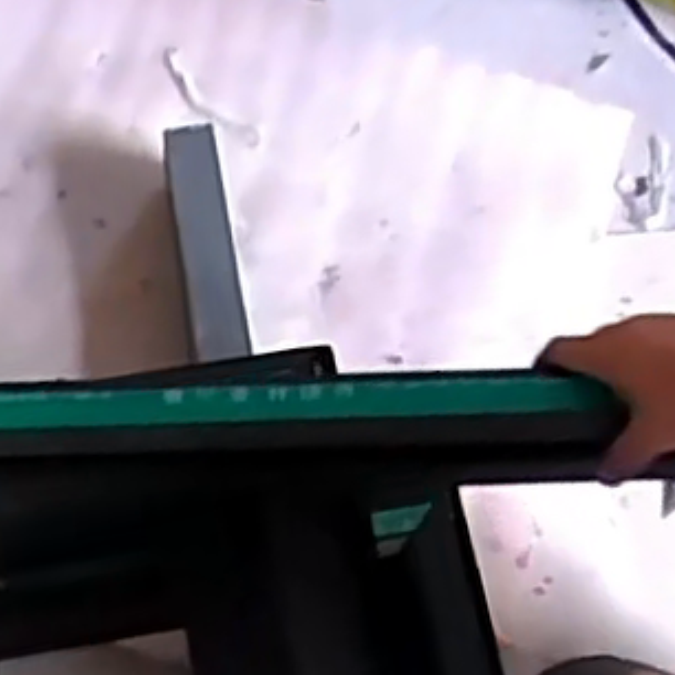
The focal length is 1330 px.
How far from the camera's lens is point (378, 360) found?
1.430m

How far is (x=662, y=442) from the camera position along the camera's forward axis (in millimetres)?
702

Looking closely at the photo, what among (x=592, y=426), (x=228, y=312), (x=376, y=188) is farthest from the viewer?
(x=376, y=188)

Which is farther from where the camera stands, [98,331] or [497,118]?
[497,118]

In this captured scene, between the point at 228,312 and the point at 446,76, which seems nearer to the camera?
the point at 228,312

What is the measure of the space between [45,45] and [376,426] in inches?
41.39

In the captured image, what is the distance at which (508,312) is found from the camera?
1.476 m

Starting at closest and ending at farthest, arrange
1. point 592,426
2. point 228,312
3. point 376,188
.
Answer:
1. point 592,426
2. point 228,312
3. point 376,188

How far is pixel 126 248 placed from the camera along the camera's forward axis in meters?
1.503

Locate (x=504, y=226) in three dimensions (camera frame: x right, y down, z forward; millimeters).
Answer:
(191, -128, 1534)

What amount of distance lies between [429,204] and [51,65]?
0.493 meters

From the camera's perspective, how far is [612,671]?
4.250ft

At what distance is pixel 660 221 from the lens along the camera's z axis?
5.124 feet

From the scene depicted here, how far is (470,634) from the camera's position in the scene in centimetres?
105.1

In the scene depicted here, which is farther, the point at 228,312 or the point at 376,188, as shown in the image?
the point at 376,188

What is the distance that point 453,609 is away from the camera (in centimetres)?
105.2

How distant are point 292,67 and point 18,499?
0.954 metres

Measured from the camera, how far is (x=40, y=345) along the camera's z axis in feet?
4.698

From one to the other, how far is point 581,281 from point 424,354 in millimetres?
213

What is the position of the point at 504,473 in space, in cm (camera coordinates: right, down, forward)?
(9.5, 7.7, 76.6)

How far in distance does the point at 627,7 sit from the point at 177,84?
22.94 inches

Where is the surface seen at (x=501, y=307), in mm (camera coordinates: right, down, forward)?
(181, -33, 1477)

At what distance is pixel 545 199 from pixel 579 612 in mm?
485
